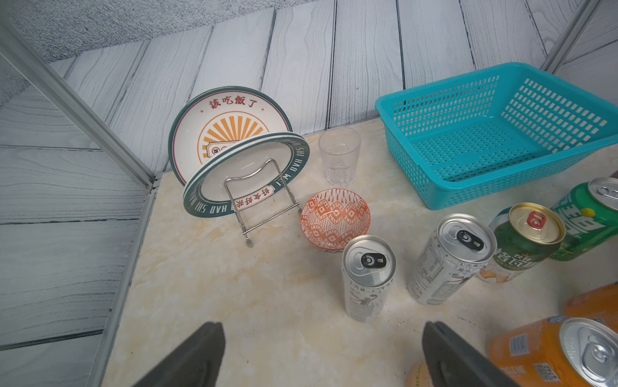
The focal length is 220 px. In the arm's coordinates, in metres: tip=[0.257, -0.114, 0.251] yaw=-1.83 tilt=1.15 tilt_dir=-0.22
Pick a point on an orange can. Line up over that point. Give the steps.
Orange can: at (561, 351)
Spot straight below the gripper: (333, 369)
Gap right in the image ~ 0.198 m
Gap up in the image ~ 0.003 m
Image right, in the arm's axes = (cos(yaw), sin(yaw)) = (cos(-1.83), sin(-1.83)) = (-0.256, -0.967)
Image up, in the arm's axes = (-sin(yaw), cos(yaw)) = (0.967, -0.256)
Move = gap right * image right + gap up * image up = 0.198 * (-0.256, -0.967) + 0.003 * (0.967, -0.256) = (-0.048, -0.192) m
New position = tip + move = (0.257, -0.114) + (-0.048, -0.192) = (0.209, -0.306) m
Length of the move = sqrt((-0.048)**2 + (-0.192)**2) = 0.198 m
Lined up to begin with (within 0.02 m)? 0.198 >= 0.02, so no
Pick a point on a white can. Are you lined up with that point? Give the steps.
White can: at (368, 262)
Spot straight below the gripper: (333, 369)
Gap right in the image ~ 0.043 m
Gap up in the image ~ 0.072 m
Image right, in the arm's axes = (cos(yaw), sin(yaw)) = (cos(-1.83), sin(-1.83)) = (-0.256, -0.967)
Image up, in the arm's axes = (-sin(yaw), cos(yaw)) = (0.967, -0.256)
Move = gap right * image right + gap up * image up = 0.043 * (-0.256, -0.967) + 0.072 * (0.967, -0.256) = (0.059, -0.060) m
New position = tip + move = (0.257, -0.114) + (0.059, -0.060) = (0.316, -0.174) m
Length of the move = sqrt(0.059**2 + (-0.060)**2) = 0.084 m
Lined up (within 0.02 m)? 0.084 >= 0.02, so no
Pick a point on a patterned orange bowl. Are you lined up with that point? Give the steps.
Patterned orange bowl: at (335, 218)
Spot straight below the gripper: (333, 369)
Gap right in the image ~ 0.017 m
Gap up in the image ~ 0.212 m
Image right, in the arm's axes = (cos(yaw), sin(yaw)) = (cos(-1.83), sin(-1.83)) = (-0.256, -0.967)
Image up, in the arm's axes = (-sin(yaw), cos(yaw)) = (0.967, -0.256)
Move = gap right * image right + gap up * image up = 0.017 * (-0.256, -0.967) + 0.212 * (0.967, -0.256) = (0.201, -0.071) m
New position = tip + move = (0.257, -0.114) + (0.201, -0.071) = (0.458, -0.185) m
Length of the move = sqrt(0.201**2 + (-0.071)**2) = 0.213 m
Lined up (within 0.02 m)? 0.213 >= 0.02, so no
